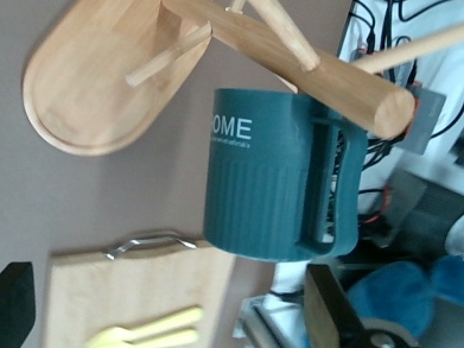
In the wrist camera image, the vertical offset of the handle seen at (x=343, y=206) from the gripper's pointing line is 0.006 metres up.
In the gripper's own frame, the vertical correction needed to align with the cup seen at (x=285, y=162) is 0.029 metres up.
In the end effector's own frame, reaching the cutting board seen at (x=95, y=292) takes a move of 0.113 metres to the left, 0.180 metres down and 0.367 metres forward.
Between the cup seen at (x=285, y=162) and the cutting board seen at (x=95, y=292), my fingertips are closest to the cup.
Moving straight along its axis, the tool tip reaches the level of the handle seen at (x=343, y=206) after 0.087 metres.
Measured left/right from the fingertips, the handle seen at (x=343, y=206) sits 0.089 metres to the right.
